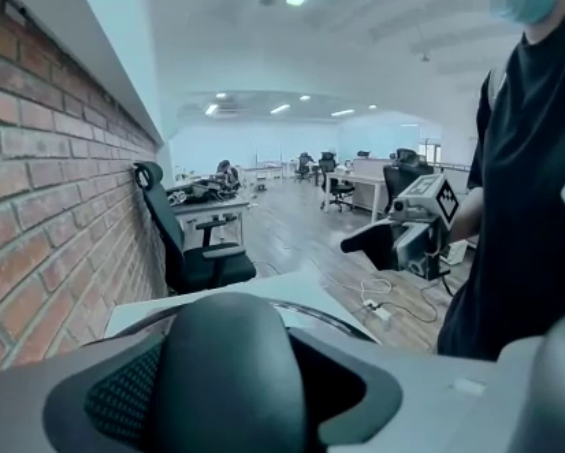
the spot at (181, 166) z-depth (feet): 17.2
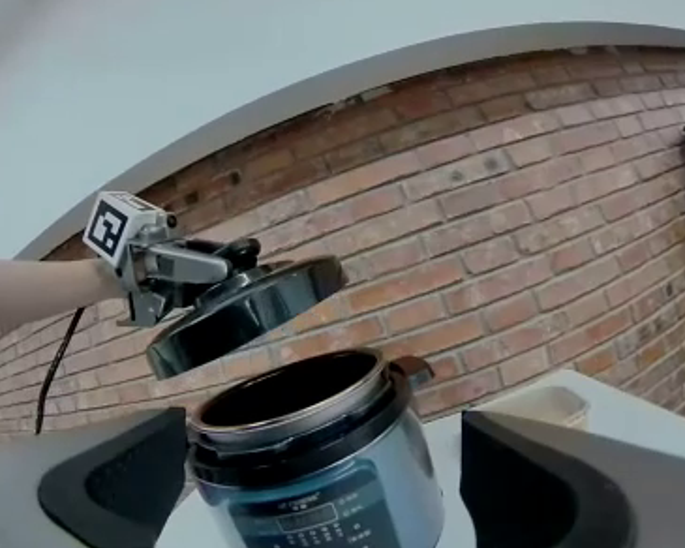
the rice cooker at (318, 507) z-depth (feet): 0.5
